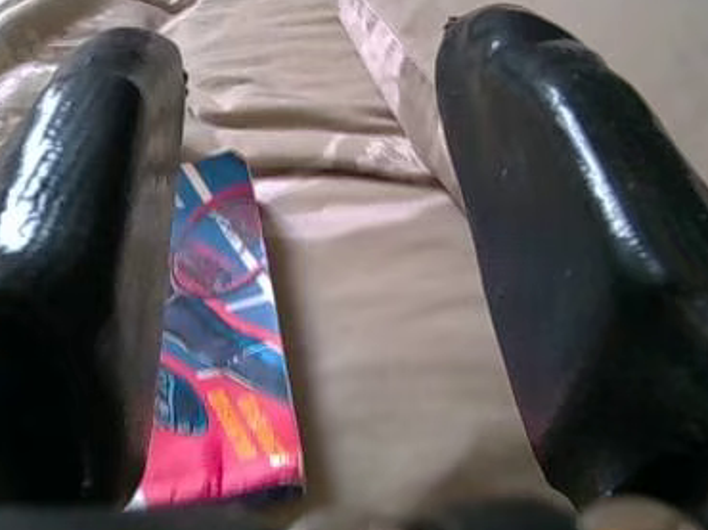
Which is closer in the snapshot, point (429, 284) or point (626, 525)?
point (626, 525)

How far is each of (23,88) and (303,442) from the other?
0.254 m

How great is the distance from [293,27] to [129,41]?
1.239 ft

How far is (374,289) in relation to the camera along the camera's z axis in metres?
0.301

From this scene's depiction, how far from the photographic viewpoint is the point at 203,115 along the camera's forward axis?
1.243 ft

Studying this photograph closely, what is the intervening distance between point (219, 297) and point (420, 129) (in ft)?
0.390

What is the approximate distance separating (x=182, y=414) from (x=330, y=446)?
5.1 cm

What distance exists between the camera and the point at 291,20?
444mm

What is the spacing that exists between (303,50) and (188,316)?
19.7cm

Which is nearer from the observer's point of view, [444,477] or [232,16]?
[444,477]

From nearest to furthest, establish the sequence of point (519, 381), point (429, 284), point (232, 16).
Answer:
point (519, 381)
point (429, 284)
point (232, 16)

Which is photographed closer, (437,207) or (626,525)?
(626,525)

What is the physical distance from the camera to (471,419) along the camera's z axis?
10.49 inches

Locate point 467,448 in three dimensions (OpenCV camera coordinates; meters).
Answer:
(0.036, 0.060, 0.262)

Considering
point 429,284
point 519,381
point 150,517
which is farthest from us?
point 429,284

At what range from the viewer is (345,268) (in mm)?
308

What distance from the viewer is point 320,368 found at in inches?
11.04

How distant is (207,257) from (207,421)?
72 millimetres

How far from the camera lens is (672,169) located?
0.219 feet

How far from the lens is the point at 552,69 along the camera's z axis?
7.3 centimetres

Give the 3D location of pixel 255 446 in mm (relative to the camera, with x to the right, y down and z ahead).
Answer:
(-33, 59, 255)

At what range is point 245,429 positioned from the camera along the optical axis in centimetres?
25.9

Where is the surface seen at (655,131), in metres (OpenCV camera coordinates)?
(0.027, -0.012, 0.070)
